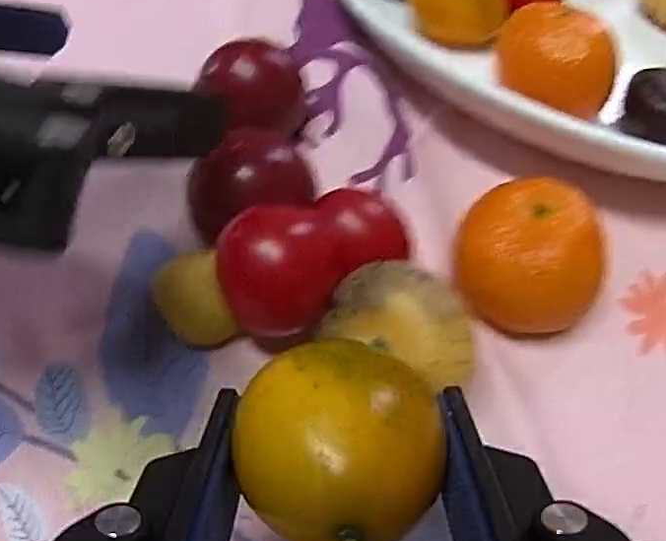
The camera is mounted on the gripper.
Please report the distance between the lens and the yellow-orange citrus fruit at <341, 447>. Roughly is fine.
around 0.09 meters
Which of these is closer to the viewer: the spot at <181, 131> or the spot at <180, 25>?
the spot at <181, 131>
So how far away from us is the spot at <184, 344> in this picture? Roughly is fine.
around 0.17 meters
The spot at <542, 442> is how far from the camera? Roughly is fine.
around 0.15 meters
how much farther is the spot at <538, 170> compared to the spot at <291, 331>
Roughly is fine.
around 0.05 meters
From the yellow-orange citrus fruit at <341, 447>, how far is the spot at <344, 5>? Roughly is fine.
around 0.21 meters
